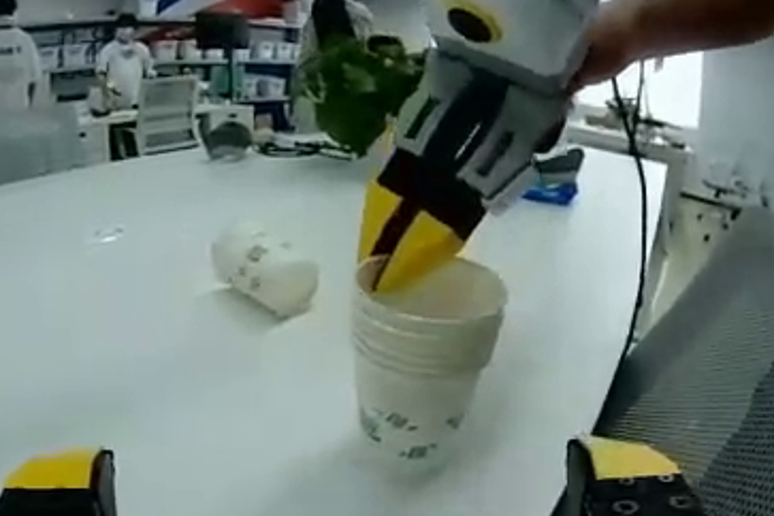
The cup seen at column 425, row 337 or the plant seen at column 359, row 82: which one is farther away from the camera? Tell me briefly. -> The plant is further away.
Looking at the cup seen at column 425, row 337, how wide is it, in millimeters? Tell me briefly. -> Close to 60 mm.
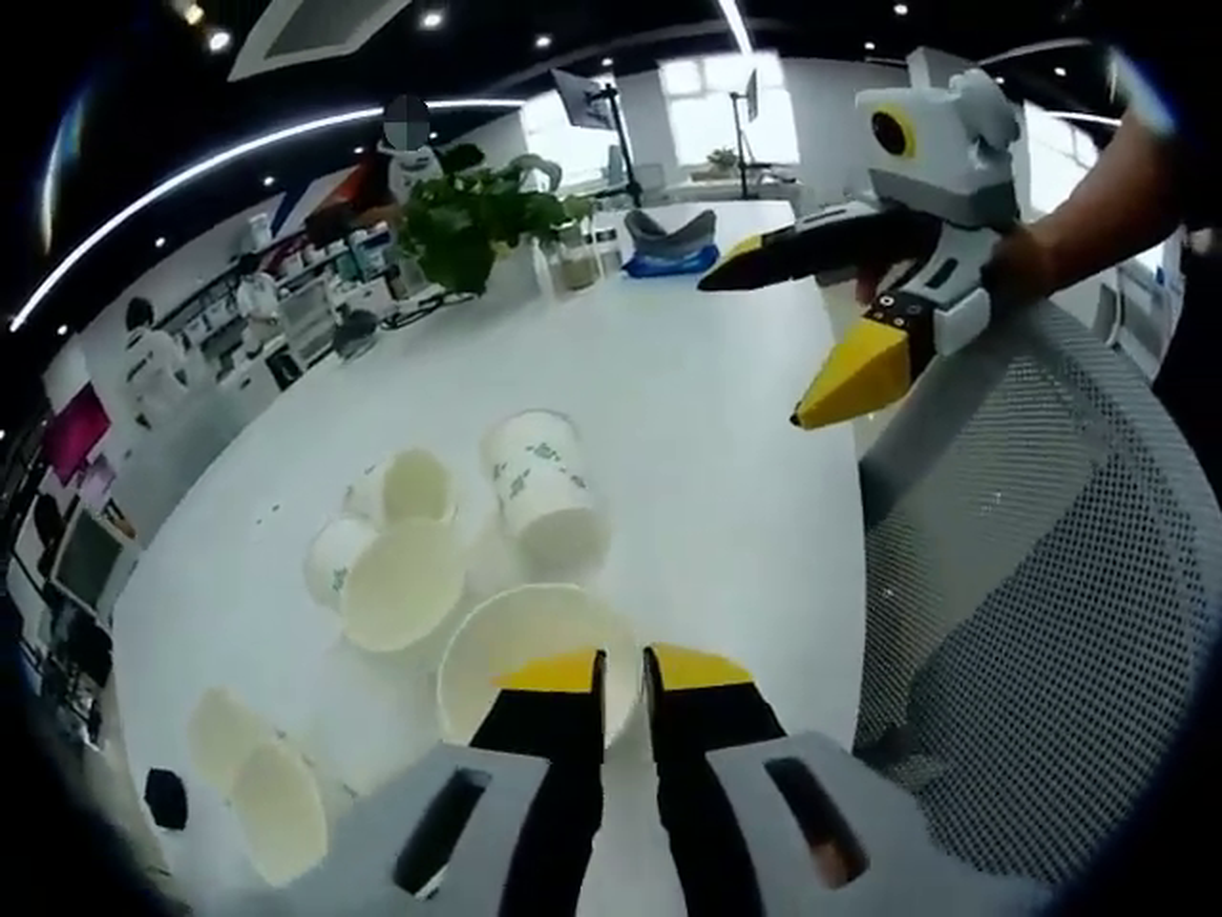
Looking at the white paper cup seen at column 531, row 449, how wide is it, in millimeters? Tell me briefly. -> Close to 54 mm.
